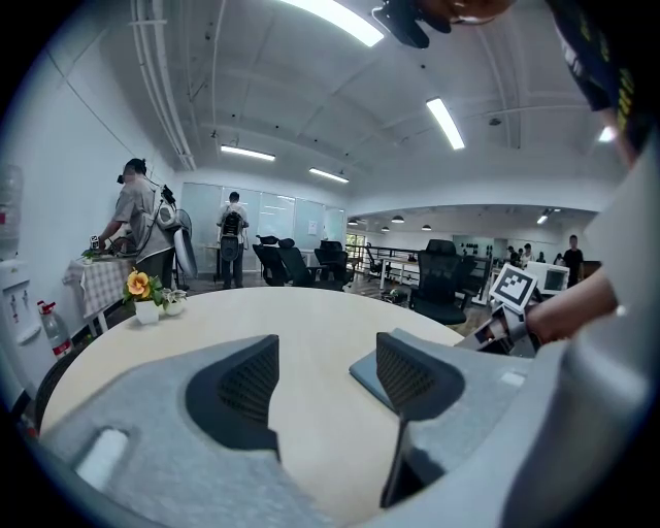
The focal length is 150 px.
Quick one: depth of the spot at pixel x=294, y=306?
roughly 0.56 m
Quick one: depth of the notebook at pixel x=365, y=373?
roughly 0.24 m
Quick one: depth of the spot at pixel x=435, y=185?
roughly 3.20 m
